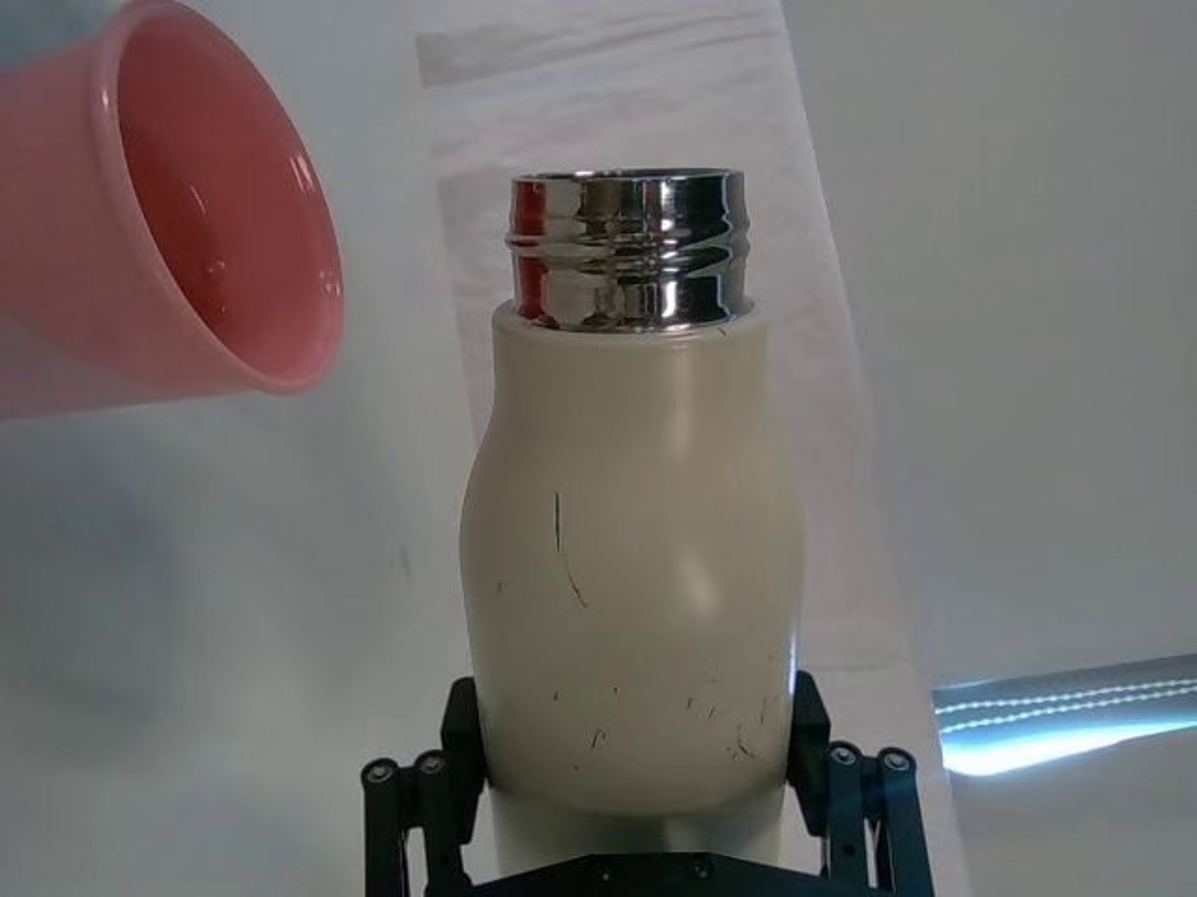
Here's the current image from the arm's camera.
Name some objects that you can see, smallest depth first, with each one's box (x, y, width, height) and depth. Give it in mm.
pink plastic cup: [0, 0, 342, 419]; 157 mm
white paper sheet: [417, 0, 550, 895]; 642 mm

